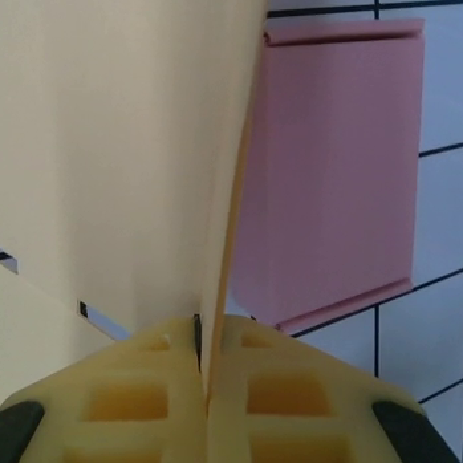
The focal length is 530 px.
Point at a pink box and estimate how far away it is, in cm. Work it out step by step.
Position in the image: (330, 178)
Endpoints: (319, 323), (336, 24)
Apparent size = √((336 - 319)² + (323 - 24)²) = 299 px
Physical size ≈ 15.8 cm
Distance from the camera = focal length · physical size / apparent size = 530 · 15.8 / 299 = 28.0 cm
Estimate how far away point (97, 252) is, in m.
0.121
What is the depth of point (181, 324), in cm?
8.5
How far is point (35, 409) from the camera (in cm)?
6.1
